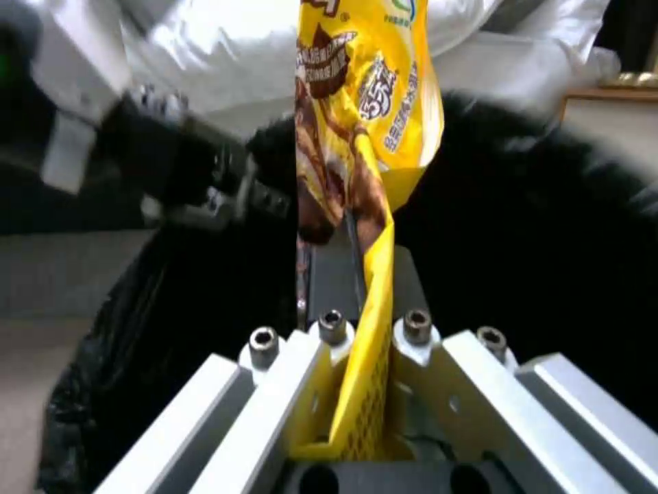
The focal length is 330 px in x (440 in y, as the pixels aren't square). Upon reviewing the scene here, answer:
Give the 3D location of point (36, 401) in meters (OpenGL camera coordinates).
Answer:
(-0.464, -0.184, -0.523)

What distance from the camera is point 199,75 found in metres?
0.56

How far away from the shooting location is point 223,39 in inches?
21.60

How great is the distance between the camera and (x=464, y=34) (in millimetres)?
722

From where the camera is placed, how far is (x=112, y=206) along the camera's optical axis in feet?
2.10

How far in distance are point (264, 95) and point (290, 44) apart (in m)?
0.08

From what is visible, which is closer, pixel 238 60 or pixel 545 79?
pixel 238 60

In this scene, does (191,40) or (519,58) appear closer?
(191,40)

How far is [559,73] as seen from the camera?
832 mm

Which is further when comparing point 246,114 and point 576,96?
point 576,96

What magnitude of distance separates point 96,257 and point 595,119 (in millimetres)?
1117

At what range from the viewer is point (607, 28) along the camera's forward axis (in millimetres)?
944

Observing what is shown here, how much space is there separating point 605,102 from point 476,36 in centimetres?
31.2

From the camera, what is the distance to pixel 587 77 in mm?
852

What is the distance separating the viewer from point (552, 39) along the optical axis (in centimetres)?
84.5

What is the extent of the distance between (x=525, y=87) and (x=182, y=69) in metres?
0.78

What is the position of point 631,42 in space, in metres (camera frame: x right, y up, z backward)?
(0.864, 0.438, -0.947)

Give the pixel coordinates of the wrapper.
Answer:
[357,138]
